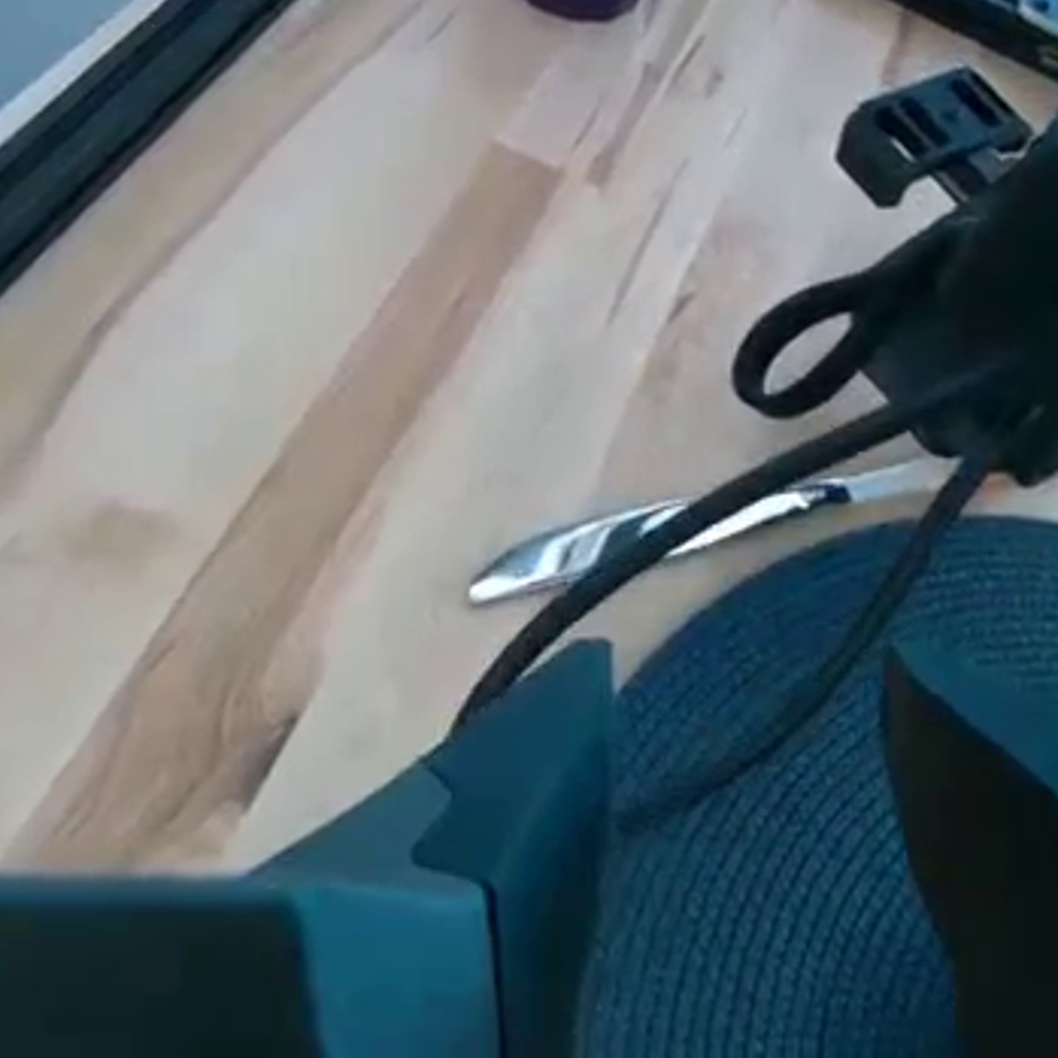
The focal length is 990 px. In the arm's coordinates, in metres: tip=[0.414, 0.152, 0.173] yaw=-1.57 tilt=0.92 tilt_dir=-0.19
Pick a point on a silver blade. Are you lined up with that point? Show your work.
Silver blade: at (553, 556)
Where the gripper would land if lowered vertically: (563, 929)
Error right in the picture ≈ -0.009 m
Error up in the picture ≈ 0.103 m
Picture right, in the arm's axes = (cos(yaw), sin(yaw)) = (cos(-1.57), sin(-1.57)) = (0.001, -1.000)
Picture up, in the arm's axes = (-sin(yaw), cos(yaw)) = (1.000, 0.001)
Move = error right · picture right + error up · picture up = -0.009 · (0.001, -1.000) + 0.103 · (1.000, 0.001) = (0.103, 0.009) m
Target = tip + move = (0.414, 0.152) + (0.103, 0.009) = (0.517, 0.161) m
Distance to move = √(0.103² + 0.009²) = 0.103 m
Lined up (within 0.02 m)? 0.103 ≥ 0.02, so no
